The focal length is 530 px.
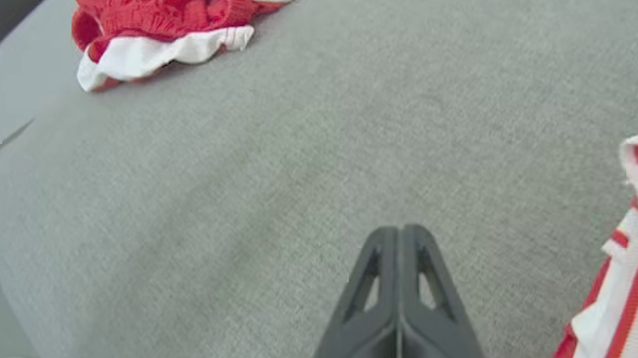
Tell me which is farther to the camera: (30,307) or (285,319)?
(30,307)

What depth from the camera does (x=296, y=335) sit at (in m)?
0.23

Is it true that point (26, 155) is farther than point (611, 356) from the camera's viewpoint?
Yes

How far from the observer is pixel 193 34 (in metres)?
0.40

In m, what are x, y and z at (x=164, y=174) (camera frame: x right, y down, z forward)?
(-0.091, -0.002, 0.344)

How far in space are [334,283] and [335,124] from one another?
3.91 inches

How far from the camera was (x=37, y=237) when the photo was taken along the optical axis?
0.38 m

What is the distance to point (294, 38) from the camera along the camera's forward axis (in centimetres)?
37.9

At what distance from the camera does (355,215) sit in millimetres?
251

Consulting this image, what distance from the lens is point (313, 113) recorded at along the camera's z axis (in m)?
0.31

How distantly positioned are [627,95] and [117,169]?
1.011 ft

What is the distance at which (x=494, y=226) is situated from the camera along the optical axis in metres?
0.21

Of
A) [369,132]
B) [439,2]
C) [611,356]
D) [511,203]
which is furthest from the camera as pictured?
[439,2]

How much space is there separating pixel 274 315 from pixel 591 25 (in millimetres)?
220

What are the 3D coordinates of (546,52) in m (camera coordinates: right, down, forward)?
(0.118, -0.067, 0.267)

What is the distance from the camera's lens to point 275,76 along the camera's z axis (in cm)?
35.6

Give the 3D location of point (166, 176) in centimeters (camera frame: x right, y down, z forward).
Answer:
(-8.9, -0.1, 34.3)

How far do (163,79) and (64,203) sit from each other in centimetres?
11.0

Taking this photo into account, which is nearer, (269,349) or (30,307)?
(269,349)

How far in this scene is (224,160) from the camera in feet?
1.06

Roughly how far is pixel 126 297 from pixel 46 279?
8.0 centimetres

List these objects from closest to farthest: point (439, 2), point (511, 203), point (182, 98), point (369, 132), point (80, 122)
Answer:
point (511, 203), point (369, 132), point (439, 2), point (182, 98), point (80, 122)

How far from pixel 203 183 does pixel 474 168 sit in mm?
160
